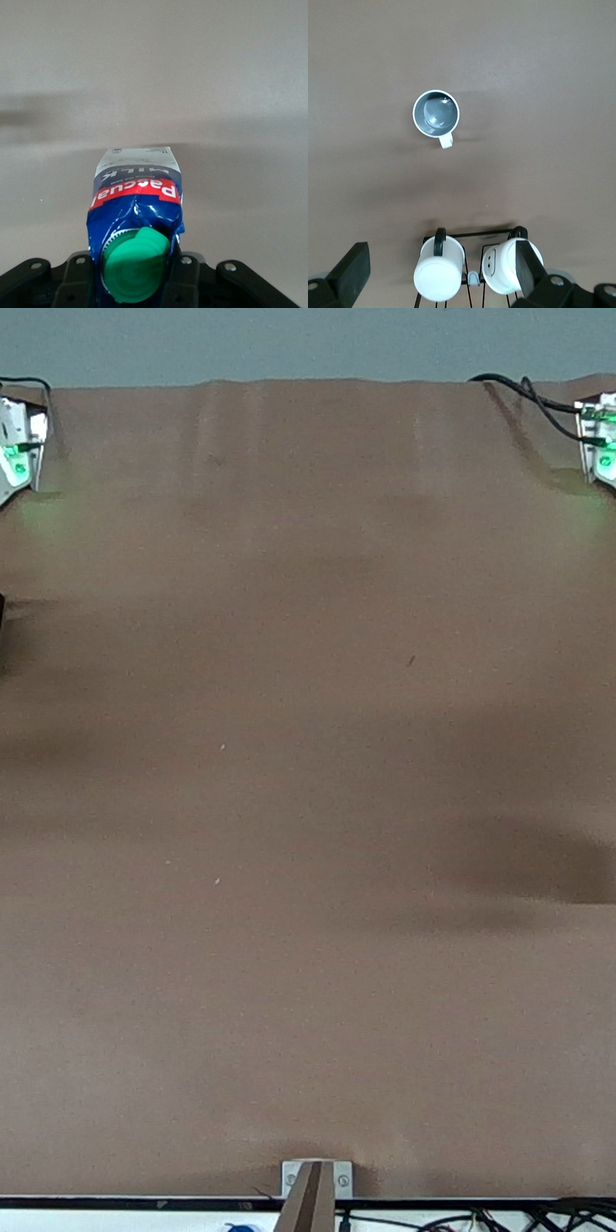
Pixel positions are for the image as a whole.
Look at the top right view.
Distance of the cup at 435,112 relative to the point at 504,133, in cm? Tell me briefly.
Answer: Approximately 15.2 cm.
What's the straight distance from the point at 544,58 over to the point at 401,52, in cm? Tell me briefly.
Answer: About 28.9 cm, straight-line.
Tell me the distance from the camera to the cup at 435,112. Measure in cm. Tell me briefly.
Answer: 52.2 cm from the camera.
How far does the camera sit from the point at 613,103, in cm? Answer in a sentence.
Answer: It's roughly 51.5 cm from the lens.
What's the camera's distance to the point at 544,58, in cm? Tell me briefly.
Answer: Looks like 49.9 cm.
